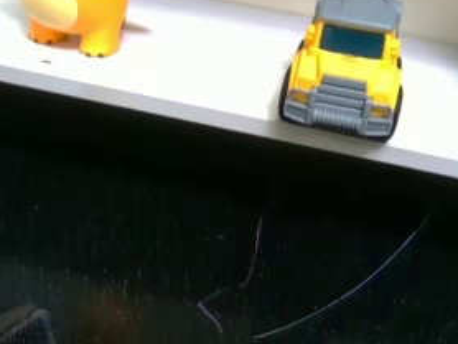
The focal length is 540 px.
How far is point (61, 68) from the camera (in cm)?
32.7
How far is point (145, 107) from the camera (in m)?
0.317
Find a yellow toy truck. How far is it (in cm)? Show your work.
Location: (341, 89)
Opposite edges: (303, 44), (401, 64)
Size in pixels = sqrt((401 - 303)^2 + (64 - 44)^2) = 100 px
True size: about 5.2 cm
Depth = focal length * true size / size in pixels = 540 * 5.2 / 100 = 28.1 cm
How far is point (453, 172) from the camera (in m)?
0.298
